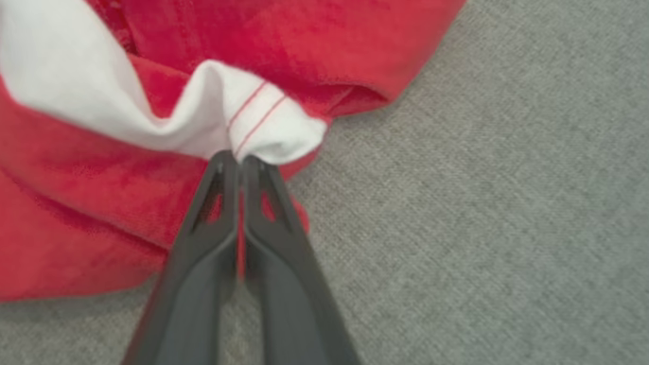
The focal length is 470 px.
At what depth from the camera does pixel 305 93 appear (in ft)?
0.423

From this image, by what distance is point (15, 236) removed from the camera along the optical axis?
95mm

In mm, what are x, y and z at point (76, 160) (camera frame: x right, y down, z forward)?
(-51, -4, 90)

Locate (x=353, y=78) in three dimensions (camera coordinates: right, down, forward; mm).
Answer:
(8, -28, 129)

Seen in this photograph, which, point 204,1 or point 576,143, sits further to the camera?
point 576,143

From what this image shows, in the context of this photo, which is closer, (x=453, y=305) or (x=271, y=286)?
(x=271, y=286)

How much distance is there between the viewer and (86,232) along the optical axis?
10.1 cm

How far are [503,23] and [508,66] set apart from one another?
19mm

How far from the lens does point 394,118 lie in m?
0.153

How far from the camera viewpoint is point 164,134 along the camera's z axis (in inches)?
3.53

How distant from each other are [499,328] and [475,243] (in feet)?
0.073

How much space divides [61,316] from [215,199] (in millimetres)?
63

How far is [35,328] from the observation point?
0.114 m

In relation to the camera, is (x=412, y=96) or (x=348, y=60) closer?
(x=348, y=60)

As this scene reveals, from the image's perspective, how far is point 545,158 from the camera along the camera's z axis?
160 millimetres

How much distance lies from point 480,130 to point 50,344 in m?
0.138

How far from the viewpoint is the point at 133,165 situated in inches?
3.80

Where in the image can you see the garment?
[14, 69]
